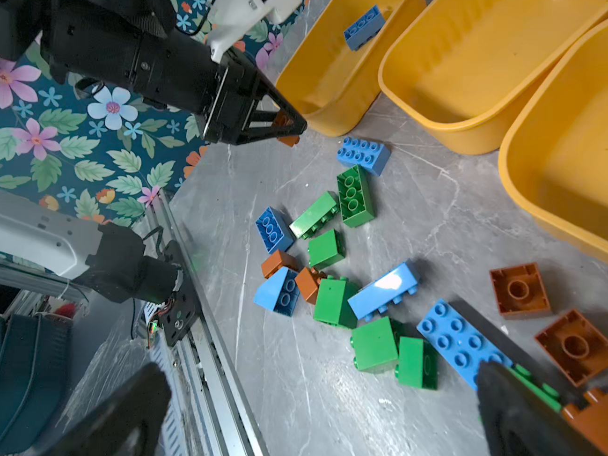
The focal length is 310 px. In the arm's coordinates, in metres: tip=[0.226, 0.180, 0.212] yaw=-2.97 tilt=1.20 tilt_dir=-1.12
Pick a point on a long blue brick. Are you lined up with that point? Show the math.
Long blue brick: pixel (443, 327)
Spot straight below the gripper: (479, 417)
Offset right in the image ≈ -0.006 m
Offset up in the image ≈ 0.056 m
Image right, in the arm's axes = (cos(yaw), sin(yaw)) = (cos(-2.97), sin(-2.97)) = (-0.985, -0.171)
Image up, in the arm's axes = (-sin(yaw), cos(yaw)) = (0.171, -0.985)
Move = offset right · image right + offset up · image up = -0.006 · (-0.985, -0.171) + 0.056 · (0.171, -0.985) = (0.015, -0.054) m
Target = tip + move = (0.226, 0.180) + (0.015, -0.054) = (0.241, 0.126) m
Distance to move = √(0.015² + (-0.054)²) = 0.056 m
Lined up (within 0.02 m)? 0.056 ≥ 0.02, so no
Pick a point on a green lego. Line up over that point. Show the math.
Green lego: pixel (355, 204)
Spot straight below the gripper: (479, 417)
Offset right in the image ≈ -0.067 m
Offset up in the image ≈ 0.190 m
Image right, in the arm's axes = (cos(yaw), sin(yaw)) = (cos(-2.97), sin(-2.97)) = (-0.985, -0.171)
Image up, in the arm's axes = (-sin(yaw), cos(yaw)) = (0.171, -0.985)
Move = offset right · image right + offset up · image up = -0.067 · (-0.985, -0.171) + 0.190 · (0.171, -0.985) = (0.098, -0.176) m
Target = tip + move = (0.226, 0.180) + (0.098, -0.176) = (0.324, 0.004) m
Distance to move = √(0.098² + (-0.176)²) = 0.201 m
Lined up to begin with (within 0.02 m)? 0.201 ≥ 0.02, so no
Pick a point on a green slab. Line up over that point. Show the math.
Green slab: pixel (333, 311)
Spot straight below the gripper: (479, 417)
Offset right in the image ≈ -0.098 m
Offset up in the image ≈ 0.082 m
Image right, in the arm's axes = (cos(yaw), sin(yaw)) = (cos(-2.97), sin(-2.97)) = (-0.985, -0.171)
Image up, in the arm's axes = (-sin(yaw), cos(yaw)) = (0.171, -0.985)
Move = offset right · image right + offset up · image up = -0.098 · (-0.985, -0.171) + 0.082 · (0.171, -0.985) = (0.111, -0.064) m
Target = tip + move = (0.226, 0.180) + (0.111, -0.064) = (0.337, 0.116) m
Distance to move = √(0.111² + (-0.064)²) = 0.128 m
Lined up to begin with (within 0.02 m)? 0.128 ≥ 0.02, so no
